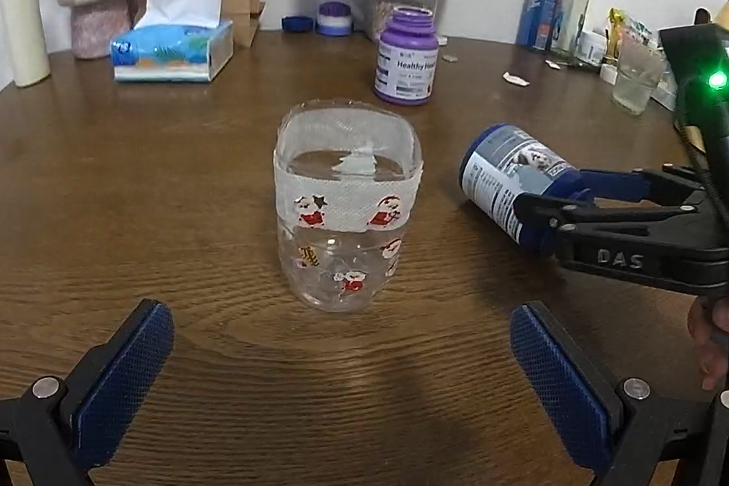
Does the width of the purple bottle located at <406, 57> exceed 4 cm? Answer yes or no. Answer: Yes
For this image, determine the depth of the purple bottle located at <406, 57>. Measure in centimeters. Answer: 38.3 cm
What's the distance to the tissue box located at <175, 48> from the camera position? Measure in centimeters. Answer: 40.5 cm
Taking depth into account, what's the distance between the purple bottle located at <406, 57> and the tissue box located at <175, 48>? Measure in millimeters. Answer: 255 mm
